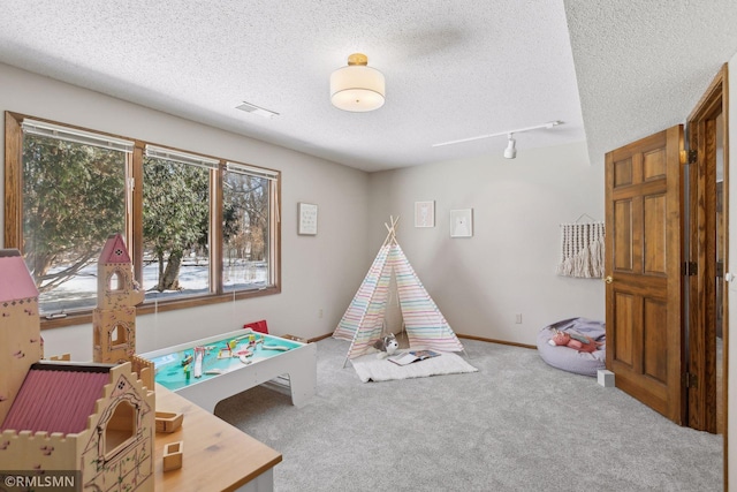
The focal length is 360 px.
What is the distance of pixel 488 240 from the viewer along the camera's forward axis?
452 centimetres

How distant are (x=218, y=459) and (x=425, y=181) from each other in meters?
4.52

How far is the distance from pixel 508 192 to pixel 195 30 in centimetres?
364

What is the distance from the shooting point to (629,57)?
5.46 feet

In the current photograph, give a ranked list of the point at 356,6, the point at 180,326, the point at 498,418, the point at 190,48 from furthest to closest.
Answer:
1. the point at 180,326
2. the point at 498,418
3. the point at 190,48
4. the point at 356,6

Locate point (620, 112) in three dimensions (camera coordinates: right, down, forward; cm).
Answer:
(165, -88, 234)

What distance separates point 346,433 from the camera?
2332 mm

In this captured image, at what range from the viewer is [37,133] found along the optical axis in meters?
2.40

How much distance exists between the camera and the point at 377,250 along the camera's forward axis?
5418mm

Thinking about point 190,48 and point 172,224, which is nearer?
point 190,48

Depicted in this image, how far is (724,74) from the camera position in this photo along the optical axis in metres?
1.65

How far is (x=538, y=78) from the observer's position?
7.95ft

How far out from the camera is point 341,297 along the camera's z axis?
4961 millimetres

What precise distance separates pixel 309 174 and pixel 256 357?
2483mm

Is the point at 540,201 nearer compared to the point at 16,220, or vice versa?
the point at 16,220

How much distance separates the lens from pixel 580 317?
155 inches

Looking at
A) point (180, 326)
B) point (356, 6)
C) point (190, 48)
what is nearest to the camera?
point (356, 6)

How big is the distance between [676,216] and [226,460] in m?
2.91

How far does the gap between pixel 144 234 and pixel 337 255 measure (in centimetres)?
242

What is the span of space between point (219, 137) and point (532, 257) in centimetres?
368

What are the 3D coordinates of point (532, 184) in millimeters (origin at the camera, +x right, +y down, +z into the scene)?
(1932, -719, 4203)

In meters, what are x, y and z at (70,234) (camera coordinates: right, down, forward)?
(-2.16, -0.08, 2.59)

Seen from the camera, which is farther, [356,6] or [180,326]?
[180,326]
